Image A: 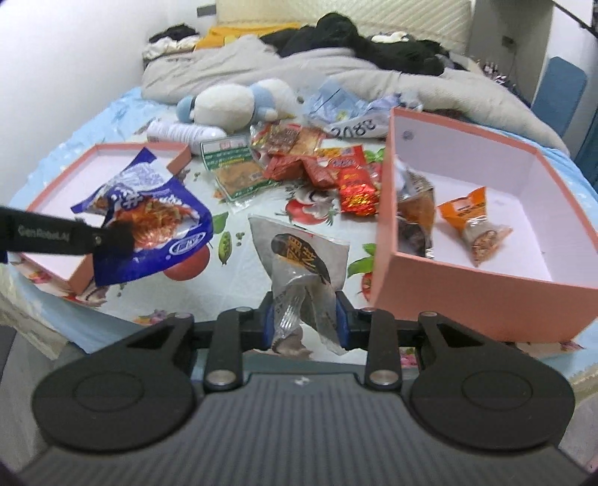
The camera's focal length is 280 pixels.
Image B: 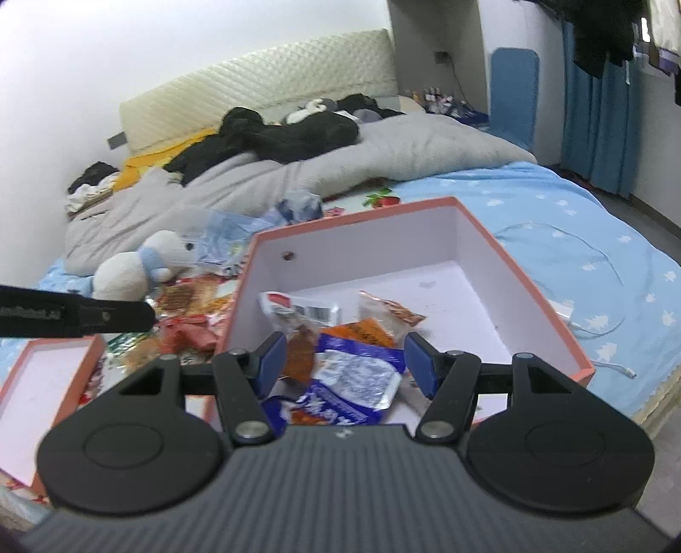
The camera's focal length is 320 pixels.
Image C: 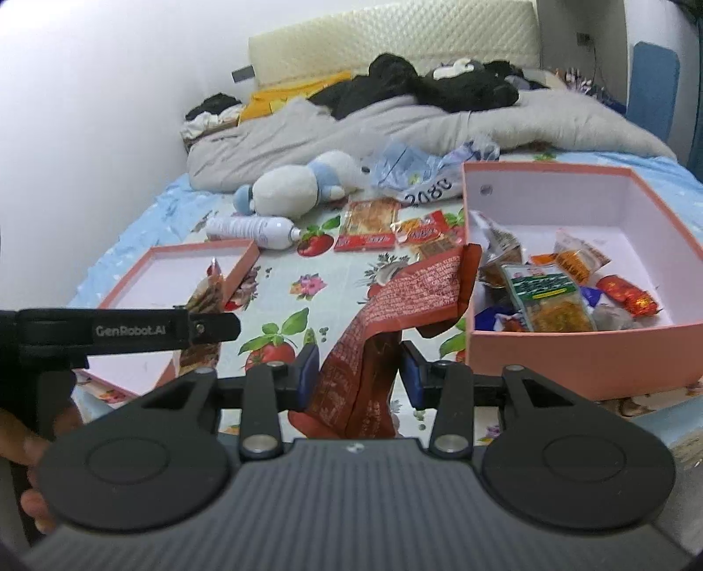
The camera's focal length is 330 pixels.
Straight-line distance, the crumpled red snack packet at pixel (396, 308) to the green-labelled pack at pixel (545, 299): 11.5 inches.
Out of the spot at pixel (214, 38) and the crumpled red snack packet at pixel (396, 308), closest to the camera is the crumpled red snack packet at pixel (396, 308).
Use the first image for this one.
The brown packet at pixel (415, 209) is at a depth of 13.3 inches.
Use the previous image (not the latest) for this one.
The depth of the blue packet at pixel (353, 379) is 12.6 inches.
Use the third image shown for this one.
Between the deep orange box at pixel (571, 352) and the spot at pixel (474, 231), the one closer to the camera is the deep orange box at pixel (571, 352).
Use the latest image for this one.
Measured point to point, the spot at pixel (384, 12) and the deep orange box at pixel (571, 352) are 81.5 inches apart.
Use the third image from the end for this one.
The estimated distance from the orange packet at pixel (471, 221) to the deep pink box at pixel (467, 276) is 7.7 inches.
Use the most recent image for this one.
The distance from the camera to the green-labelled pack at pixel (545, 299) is 12.9 inches.
